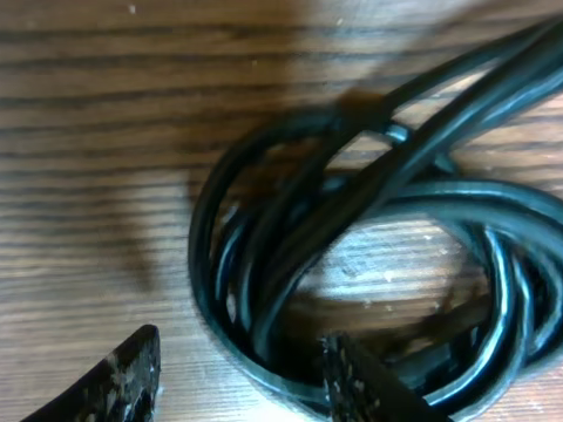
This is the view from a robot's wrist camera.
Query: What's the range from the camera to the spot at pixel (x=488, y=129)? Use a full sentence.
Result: The distance from the camera to the spot at pixel (x=488, y=129) is 3 in.
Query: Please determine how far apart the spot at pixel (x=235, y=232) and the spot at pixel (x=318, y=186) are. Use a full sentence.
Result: In the real scene, the spot at pixel (x=235, y=232) and the spot at pixel (x=318, y=186) are separated by 1 in, point to point.
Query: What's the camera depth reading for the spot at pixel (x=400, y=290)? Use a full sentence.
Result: The distance from the camera to the spot at pixel (x=400, y=290) is 4 in.
